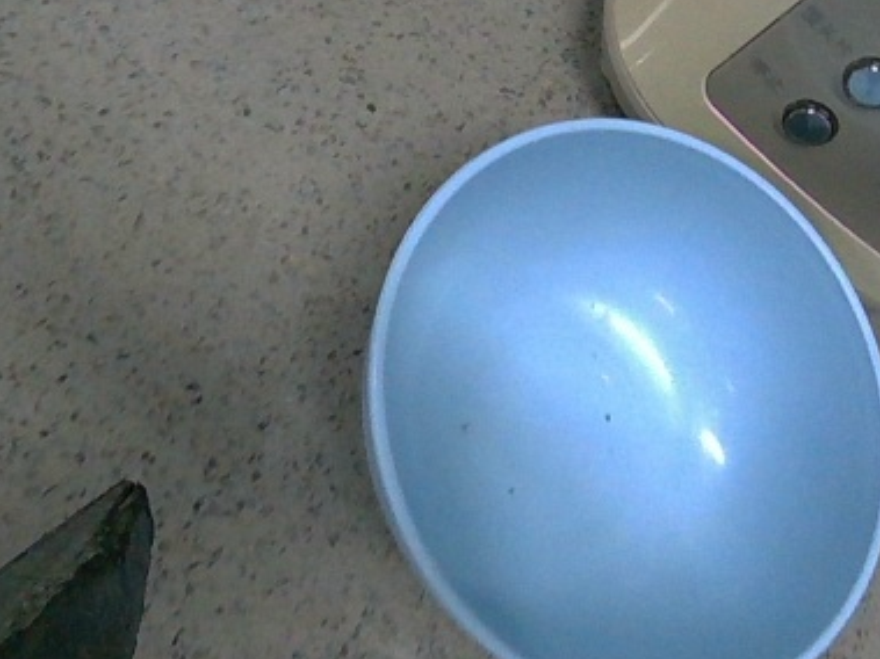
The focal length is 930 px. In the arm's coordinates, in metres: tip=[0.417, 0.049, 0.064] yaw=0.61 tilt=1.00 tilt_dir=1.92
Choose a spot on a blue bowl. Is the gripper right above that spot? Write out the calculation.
Blue bowl: pixel (635, 414)
Spot straight below the gripper: (266, 648)
Gap right in the picture ≈ 0.097 m
Gap up in the picture ≈ 0.067 m
Picture right, in the arm's axes = (cos(yaw), sin(yaw)) = (cos(0.61), sin(0.61)) = (0.820, 0.573)
Picture up, in the arm's axes = (-sin(yaw), cos(yaw)) = (-0.573, 0.820)
Move = gap right * picture right + gap up * picture up = 0.097 * (0.820, 0.573) + 0.067 * (-0.573, 0.820) = (0.041, 0.111) m
New position = tip + move = (0.417, 0.049) + (0.041, 0.111) = (0.458, 0.160) m
Distance to move = sqrt(0.041^2 + 0.111^2) = 0.118 m
Lined up (within 0.02 m)? 0.118 >= 0.02, so no
